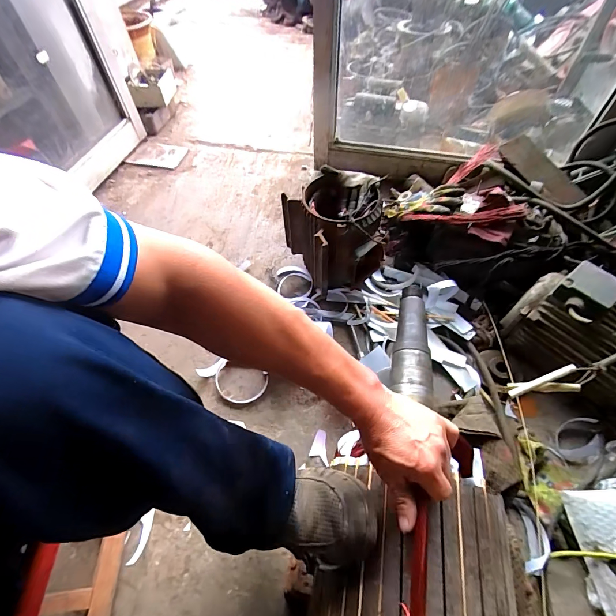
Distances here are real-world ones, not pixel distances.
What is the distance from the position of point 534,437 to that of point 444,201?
21.12 inches

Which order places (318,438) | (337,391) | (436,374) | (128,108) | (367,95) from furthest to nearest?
(128,108), (367,95), (436,374), (318,438), (337,391)

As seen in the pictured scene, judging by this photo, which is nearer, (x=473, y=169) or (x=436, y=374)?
(x=436, y=374)

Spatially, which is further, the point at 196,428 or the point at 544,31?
the point at 544,31

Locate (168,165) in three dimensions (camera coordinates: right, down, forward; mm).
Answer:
(-506, -514, 1203)

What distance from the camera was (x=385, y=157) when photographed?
3.507ft

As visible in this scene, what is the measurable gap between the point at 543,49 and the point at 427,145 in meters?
0.917

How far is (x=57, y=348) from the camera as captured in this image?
0.615ft

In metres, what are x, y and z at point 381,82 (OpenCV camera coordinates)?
(0.224, -0.686, 1.012)

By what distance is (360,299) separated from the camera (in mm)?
839

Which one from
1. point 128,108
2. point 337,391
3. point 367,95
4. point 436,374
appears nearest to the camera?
point 337,391

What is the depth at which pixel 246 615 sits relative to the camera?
518 millimetres

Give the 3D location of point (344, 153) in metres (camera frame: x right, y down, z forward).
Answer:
(0.115, -0.494, 1.059)

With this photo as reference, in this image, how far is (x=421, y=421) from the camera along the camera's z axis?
36.8 cm

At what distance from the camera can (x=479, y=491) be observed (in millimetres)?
402

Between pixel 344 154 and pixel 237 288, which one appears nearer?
pixel 237 288

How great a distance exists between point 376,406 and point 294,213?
1.736 feet

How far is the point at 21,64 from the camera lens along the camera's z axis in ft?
2.976

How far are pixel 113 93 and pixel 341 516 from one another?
4.527ft

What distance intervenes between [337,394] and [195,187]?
3.314 ft

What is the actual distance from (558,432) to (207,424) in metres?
0.708

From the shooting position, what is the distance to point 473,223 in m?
0.730

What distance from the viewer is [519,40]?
144.5cm
